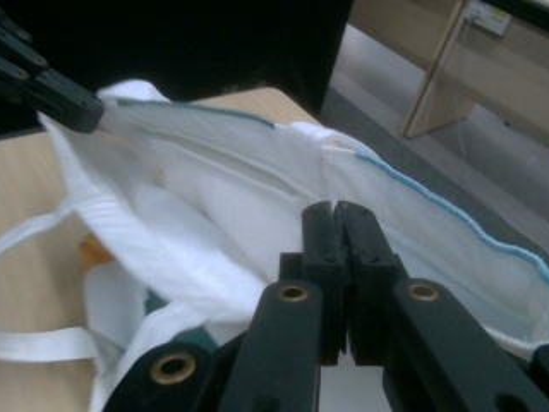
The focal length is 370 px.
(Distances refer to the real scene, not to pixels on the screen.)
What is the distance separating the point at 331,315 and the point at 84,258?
297mm

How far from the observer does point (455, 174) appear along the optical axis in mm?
1993

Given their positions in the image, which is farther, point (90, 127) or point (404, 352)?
point (90, 127)

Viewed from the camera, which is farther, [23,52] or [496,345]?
[23,52]

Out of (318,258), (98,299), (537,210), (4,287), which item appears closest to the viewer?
(318,258)

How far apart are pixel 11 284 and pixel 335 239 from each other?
1.265 feet

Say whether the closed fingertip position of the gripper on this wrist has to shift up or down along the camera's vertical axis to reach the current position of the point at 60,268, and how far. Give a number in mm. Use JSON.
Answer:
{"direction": "down", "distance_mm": 55}

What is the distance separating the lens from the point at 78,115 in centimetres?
25.3

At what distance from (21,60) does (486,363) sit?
0.31m

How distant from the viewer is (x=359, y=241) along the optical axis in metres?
0.08

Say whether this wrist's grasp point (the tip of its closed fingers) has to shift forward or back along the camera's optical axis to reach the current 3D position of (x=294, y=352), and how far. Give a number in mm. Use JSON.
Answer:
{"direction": "back", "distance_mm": 57}

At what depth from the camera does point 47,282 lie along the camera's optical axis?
1.213ft

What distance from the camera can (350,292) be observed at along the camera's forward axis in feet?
0.26

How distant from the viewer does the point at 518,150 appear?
2272 mm

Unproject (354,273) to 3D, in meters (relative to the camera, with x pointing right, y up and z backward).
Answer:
(0.017, -0.014, -0.079)

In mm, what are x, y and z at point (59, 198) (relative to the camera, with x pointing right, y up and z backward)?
(-246, 9, -443)

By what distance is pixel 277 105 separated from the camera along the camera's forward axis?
2.120 feet

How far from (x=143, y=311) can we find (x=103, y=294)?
35 millimetres

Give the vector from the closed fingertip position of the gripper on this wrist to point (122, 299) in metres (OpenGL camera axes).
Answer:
(-0.139, -0.069, -0.198)

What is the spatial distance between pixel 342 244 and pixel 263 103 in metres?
0.59

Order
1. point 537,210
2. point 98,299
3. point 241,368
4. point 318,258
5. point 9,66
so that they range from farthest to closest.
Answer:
point 537,210, point 98,299, point 9,66, point 318,258, point 241,368

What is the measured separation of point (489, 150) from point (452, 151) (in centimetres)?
29.1

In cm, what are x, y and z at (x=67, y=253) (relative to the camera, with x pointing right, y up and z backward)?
(-21.1, -4.8, -39.5)

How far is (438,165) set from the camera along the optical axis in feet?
6.63

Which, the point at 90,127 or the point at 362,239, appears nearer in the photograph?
the point at 362,239

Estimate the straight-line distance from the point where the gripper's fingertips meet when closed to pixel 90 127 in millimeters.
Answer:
213

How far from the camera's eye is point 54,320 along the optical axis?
34.5cm
